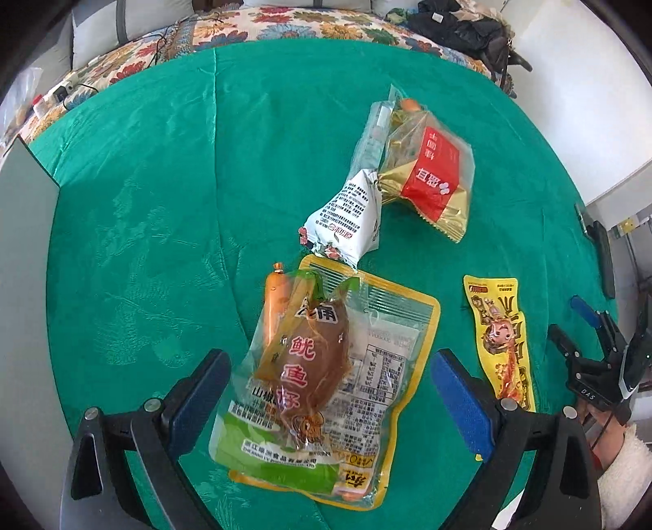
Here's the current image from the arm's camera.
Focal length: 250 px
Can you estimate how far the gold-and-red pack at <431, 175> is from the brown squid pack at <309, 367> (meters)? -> Approximately 0.142m.
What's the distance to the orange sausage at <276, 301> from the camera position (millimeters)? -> Looks like 145mm.
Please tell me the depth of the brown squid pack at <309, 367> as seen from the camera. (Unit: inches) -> The depth is 4.4in.
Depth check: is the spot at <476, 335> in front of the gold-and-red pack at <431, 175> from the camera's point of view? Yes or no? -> No
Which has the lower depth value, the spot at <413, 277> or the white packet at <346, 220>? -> It looks like the white packet at <346, 220> is nearer.
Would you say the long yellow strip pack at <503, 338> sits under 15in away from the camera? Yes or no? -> Yes
